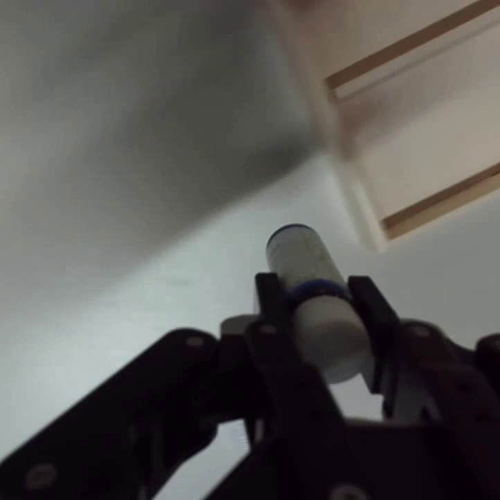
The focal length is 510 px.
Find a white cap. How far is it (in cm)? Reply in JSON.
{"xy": [328, 325], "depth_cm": 13.7}
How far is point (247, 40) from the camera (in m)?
0.282
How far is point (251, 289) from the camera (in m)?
0.308
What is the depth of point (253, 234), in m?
0.302
